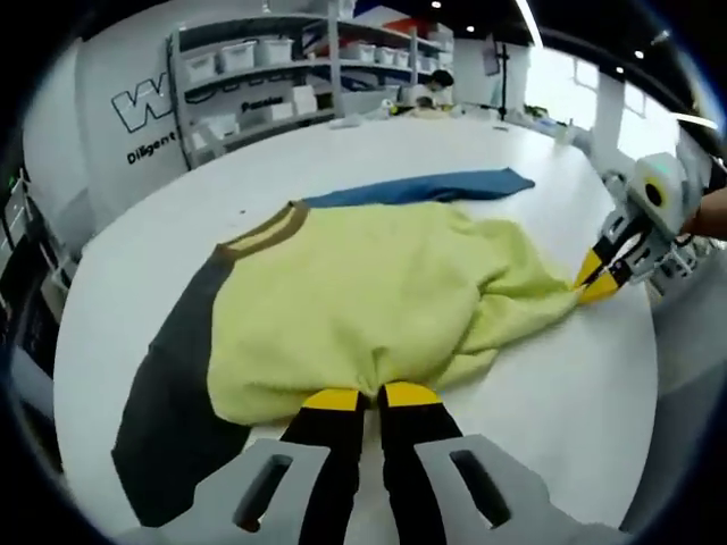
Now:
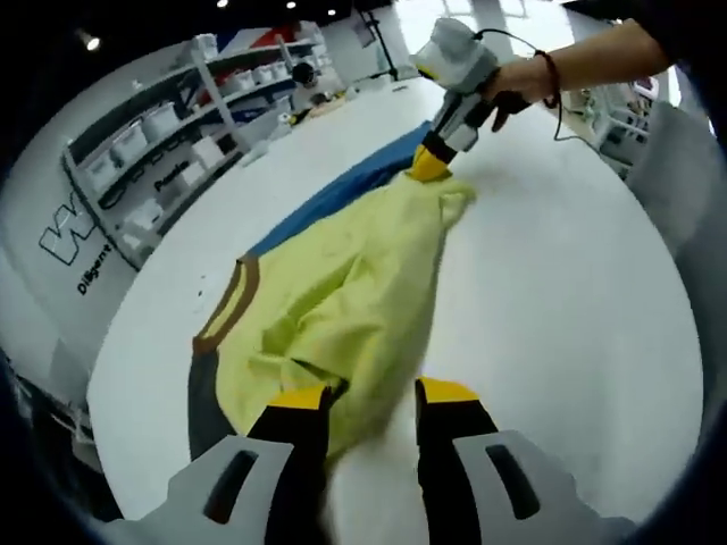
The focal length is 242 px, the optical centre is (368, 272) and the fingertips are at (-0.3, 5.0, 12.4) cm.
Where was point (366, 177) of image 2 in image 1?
[432, 189]
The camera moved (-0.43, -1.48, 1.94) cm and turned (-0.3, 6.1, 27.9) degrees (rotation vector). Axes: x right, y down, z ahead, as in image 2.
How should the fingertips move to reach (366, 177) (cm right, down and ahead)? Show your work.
Match in image 1: (432, 189)
Lens distortion: small
Corrected for the turn = (432, 189) rotated by (0.3, -6.1, -27.9) degrees = (361, 175)
Shift in x = 361 − 366 = -5 px, too small to triangulate
Depth ≈ 30.6 cm
Right of the camera ≈ -0.3 cm
Down from the camera ≈ -12.6 cm
Offset = (right, down, depth) − fingertips = (-0.3, -12.6, 30.6) − (-0.3, 5.0, 12.4) = (0.0, -17.6, 18.2) cm
Between the fingers? no
